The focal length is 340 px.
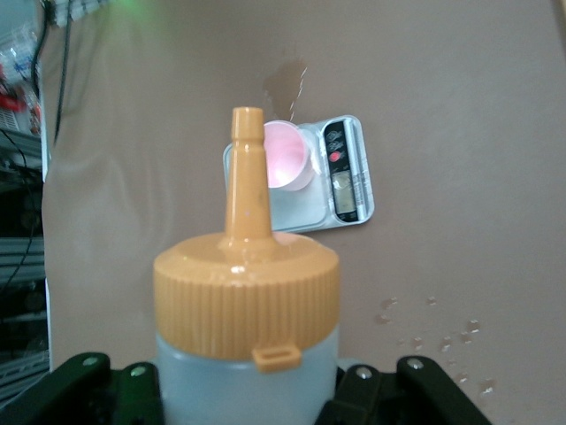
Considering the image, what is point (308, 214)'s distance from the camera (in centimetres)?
45.7

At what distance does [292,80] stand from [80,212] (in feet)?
1.50

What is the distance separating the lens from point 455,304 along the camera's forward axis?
424 mm

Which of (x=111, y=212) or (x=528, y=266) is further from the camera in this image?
(x=111, y=212)

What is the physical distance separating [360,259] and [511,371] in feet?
0.71

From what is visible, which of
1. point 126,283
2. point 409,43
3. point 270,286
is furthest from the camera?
point 126,283

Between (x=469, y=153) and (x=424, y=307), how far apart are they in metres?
0.20

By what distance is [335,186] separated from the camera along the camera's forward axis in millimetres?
463

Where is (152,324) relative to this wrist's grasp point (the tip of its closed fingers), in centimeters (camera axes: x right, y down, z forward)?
(-20.9, 12.3, 40.0)

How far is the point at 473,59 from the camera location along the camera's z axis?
0.44 metres

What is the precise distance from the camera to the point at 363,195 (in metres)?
0.45

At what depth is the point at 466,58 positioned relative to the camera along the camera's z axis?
1.453 feet

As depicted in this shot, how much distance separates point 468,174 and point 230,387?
0.44 metres

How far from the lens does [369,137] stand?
47.5cm

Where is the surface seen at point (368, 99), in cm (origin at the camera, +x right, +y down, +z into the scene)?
(11.7, -16.1, 48.0)

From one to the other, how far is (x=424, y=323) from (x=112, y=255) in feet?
1.69

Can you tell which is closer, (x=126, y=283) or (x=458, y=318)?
(x=458, y=318)

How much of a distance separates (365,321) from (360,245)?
0.333 ft

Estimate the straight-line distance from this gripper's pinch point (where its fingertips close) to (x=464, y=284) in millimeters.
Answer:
350

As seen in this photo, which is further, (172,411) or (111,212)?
(111,212)

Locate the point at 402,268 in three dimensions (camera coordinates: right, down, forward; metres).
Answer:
(0.154, 0.072, 0.447)

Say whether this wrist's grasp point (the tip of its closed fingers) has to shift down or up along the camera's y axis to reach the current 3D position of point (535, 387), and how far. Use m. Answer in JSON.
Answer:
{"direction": "down", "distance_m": 0.139}

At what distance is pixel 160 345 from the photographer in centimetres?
9.0

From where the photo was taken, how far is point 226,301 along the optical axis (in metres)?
0.08

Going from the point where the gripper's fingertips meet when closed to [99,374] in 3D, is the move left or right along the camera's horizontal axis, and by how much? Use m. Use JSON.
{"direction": "left", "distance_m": 0.044}

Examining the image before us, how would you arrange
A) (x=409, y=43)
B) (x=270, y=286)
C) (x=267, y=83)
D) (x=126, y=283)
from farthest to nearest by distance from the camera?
(x=126, y=283) > (x=267, y=83) > (x=409, y=43) > (x=270, y=286)

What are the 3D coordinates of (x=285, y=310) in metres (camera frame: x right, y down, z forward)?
(0.000, 0.024, 0.086)
